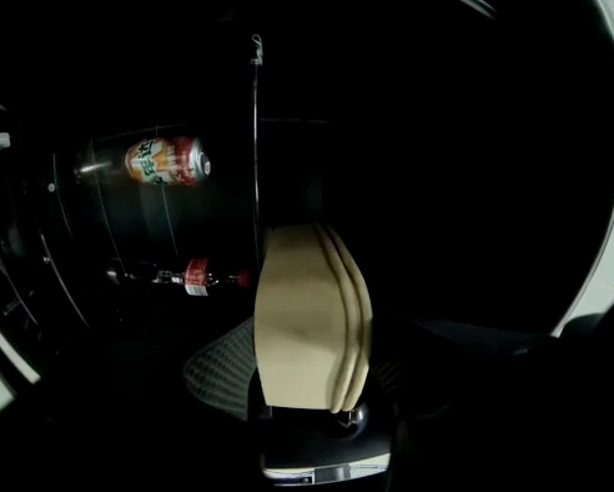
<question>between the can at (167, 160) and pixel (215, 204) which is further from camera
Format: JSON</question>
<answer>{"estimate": "pixel (215, 204)"}</answer>
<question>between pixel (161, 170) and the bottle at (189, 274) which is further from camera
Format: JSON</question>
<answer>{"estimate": "bottle at (189, 274)"}</answer>
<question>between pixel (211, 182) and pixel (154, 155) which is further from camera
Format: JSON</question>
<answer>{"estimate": "pixel (211, 182)"}</answer>
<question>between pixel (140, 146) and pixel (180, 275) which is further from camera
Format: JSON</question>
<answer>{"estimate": "pixel (180, 275)"}</answer>
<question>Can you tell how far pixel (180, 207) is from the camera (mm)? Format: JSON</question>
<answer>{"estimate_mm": 290}</answer>
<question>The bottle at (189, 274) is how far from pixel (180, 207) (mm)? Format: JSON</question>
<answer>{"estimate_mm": 119}</answer>
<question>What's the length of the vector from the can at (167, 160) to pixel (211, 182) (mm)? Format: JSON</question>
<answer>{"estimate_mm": 89}</answer>
